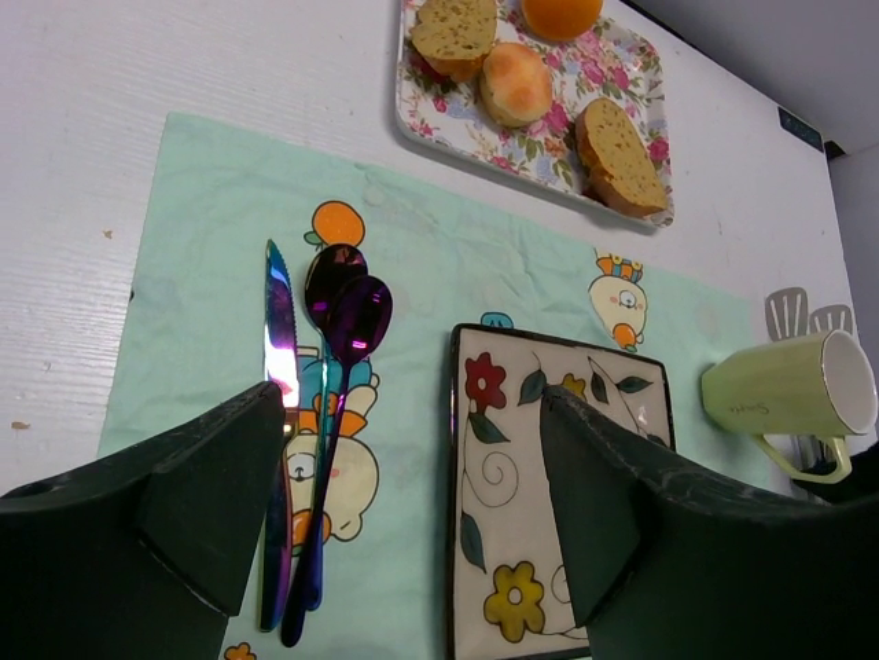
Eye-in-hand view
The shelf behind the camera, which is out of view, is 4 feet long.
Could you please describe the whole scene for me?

A white table is laid with a pale green cartoon-patterned mat holding shiny iridescent cutlery, a flower-decorated plate and a pale green mug. Behind the mat, a floral tray holds pieces of bread and a round orange item. Two dark gripper fingers reach in from the bottom of the view.

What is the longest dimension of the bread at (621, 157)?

4.2 inches or so.

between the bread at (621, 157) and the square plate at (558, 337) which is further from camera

The bread is the farther one.

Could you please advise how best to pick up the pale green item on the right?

Gently, by its handle.

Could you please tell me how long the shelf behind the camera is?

The shelf is 4 feet long.

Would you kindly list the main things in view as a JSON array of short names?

["table", "cartoon mat", "knife", "two spoons", "flower-decorated plate", "mug", "floral tray", "bread", "round orange item", "gripper fingers"]

